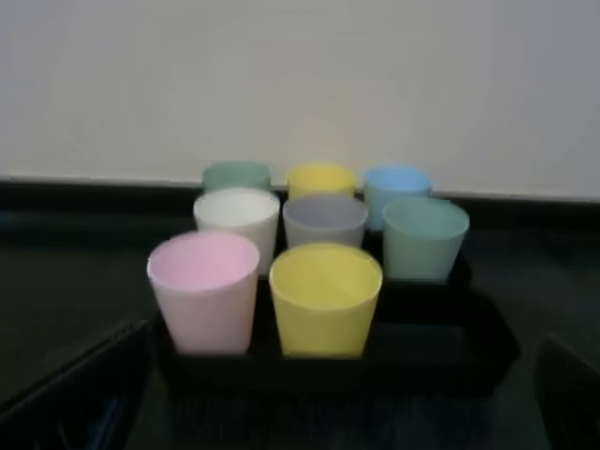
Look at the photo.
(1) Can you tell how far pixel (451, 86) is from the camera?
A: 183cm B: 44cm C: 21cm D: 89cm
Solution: B
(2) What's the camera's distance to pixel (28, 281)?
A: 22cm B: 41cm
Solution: B
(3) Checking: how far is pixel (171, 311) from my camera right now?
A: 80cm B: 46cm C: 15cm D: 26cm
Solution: D
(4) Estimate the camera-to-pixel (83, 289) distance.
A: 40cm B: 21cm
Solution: A
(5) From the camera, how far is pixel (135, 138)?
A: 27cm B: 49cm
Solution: B
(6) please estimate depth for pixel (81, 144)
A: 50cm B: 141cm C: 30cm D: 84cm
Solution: A
